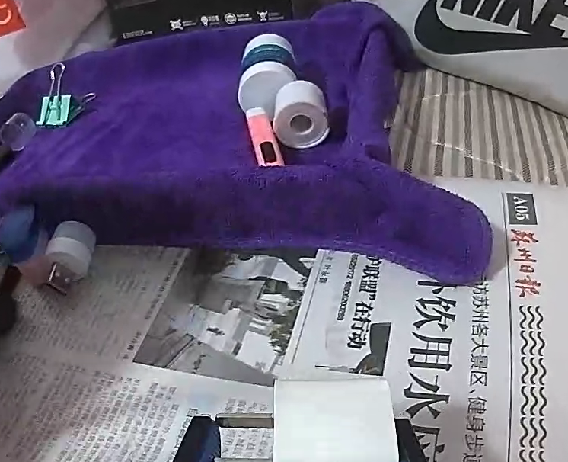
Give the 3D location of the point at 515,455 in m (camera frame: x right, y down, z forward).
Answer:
(0.072, 0.067, 0.119)

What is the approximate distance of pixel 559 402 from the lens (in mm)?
127

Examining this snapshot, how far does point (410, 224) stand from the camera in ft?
0.557

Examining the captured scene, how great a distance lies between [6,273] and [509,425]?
230 millimetres

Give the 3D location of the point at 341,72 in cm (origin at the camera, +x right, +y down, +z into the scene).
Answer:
(3.9, -11.2, 31.4)

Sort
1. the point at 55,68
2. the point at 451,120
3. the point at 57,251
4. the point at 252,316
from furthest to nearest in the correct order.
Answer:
the point at 55,68
the point at 451,120
the point at 57,251
the point at 252,316

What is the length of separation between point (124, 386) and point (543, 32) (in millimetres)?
291

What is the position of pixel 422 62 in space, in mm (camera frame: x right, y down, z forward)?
(100, -129, 323)

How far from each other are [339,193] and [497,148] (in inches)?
4.86

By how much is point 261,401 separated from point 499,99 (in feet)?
0.829

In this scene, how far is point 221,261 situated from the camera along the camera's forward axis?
0.207 metres

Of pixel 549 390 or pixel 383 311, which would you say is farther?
pixel 383 311

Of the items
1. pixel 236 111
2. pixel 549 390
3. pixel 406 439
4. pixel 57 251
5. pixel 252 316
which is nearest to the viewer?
pixel 406 439

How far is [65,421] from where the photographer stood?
155mm

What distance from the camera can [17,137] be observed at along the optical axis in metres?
0.331

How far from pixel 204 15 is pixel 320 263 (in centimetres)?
36.3

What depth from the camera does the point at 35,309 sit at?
20.5 centimetres

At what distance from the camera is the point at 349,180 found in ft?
0.573

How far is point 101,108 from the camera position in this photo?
35.6 cm

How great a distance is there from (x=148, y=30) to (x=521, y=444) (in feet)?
1.677

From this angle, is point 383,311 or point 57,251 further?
point 57,251

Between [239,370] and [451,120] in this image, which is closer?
[239,370]

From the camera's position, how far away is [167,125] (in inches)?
12.04
